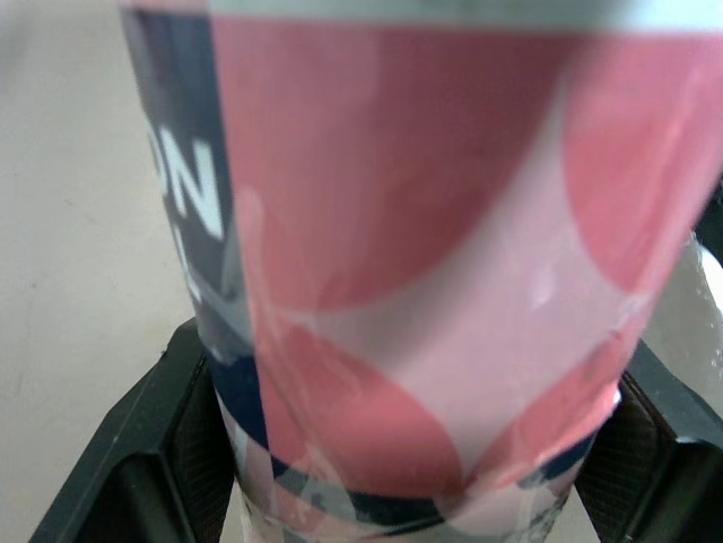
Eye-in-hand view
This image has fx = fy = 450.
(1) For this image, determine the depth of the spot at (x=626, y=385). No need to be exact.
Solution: 65 millimetres
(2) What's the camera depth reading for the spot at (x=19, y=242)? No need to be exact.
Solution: 120 millimetres
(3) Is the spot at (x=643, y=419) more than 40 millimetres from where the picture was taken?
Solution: Yes
